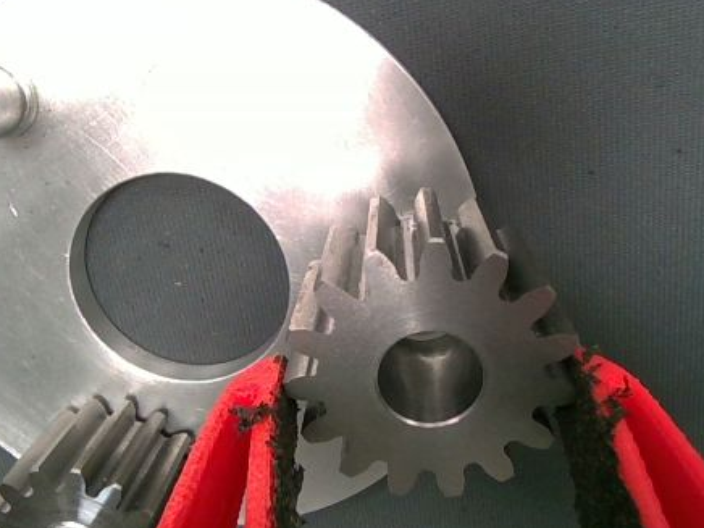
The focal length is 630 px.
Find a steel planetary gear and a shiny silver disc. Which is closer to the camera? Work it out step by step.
Steel planetary gear: pixel (420, 364), depth ~ 9.6 cm
Shiny silver disc: pixel (180, 65), depth ~ 12.3 cm
Depths: 9.6 < 12.3
Answer: steel planetary gear
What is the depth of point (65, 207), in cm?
13.4
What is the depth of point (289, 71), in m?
0.123
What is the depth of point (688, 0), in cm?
12.2
